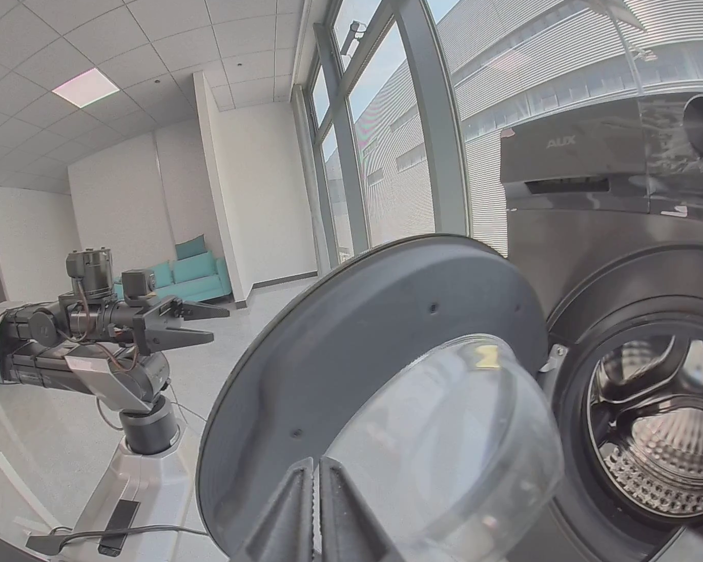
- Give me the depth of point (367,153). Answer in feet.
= 7.2
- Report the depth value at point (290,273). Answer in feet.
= 13.8
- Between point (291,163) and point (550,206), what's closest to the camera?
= point (550,206)
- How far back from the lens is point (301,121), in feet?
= 11.8
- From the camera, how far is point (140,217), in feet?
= 11.4
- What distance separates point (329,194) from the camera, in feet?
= 12.0
